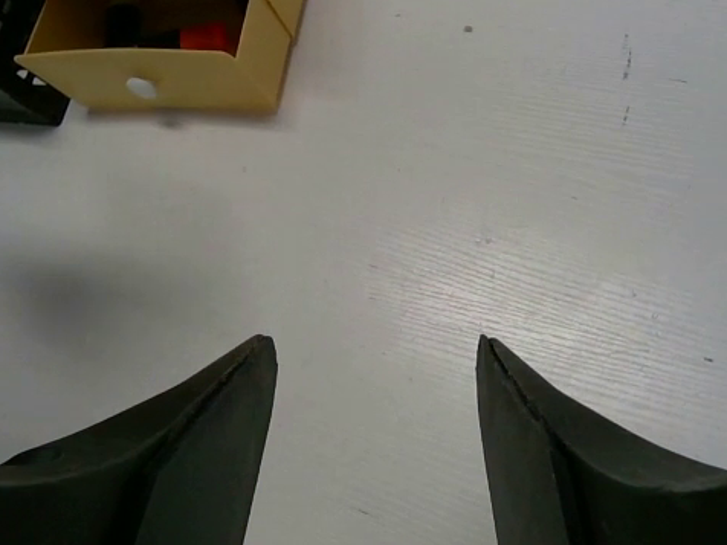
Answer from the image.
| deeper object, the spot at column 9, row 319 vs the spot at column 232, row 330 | spot at column 9, row 319 |
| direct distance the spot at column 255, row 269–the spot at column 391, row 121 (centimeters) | 13.8 |
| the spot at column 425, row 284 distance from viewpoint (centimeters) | 37.3 |
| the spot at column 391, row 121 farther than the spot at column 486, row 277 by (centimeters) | 5.4 |
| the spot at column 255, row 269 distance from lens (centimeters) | 41.6 |
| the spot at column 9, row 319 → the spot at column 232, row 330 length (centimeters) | 19.6 |
